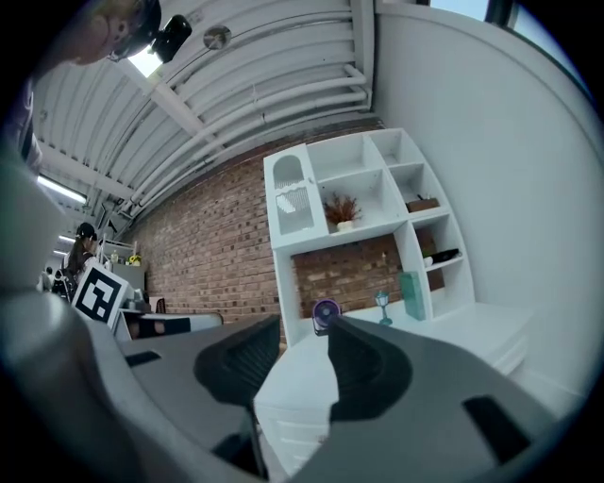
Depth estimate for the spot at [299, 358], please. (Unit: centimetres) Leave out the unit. 50.5
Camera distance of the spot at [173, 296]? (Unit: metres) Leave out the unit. 1.238
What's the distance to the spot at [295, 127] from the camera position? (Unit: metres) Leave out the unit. 1.291
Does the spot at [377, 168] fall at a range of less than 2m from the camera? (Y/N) Y
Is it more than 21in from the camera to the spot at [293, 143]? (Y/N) Y
